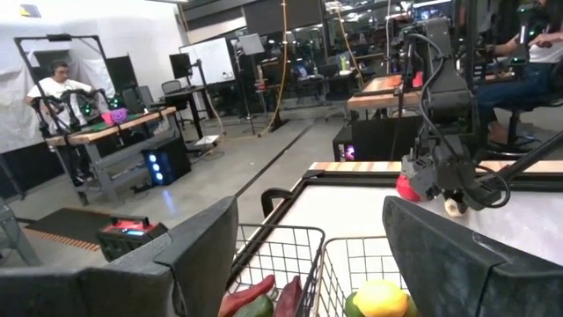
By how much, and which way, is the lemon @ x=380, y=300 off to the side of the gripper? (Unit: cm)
11.6 cm right or so.

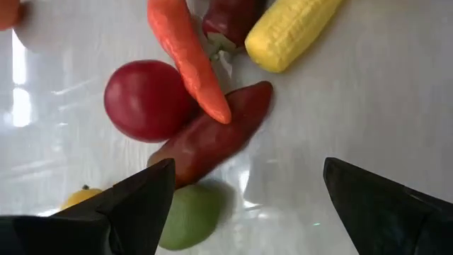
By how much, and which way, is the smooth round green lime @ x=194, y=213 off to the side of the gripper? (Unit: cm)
3.5 cm left or so.

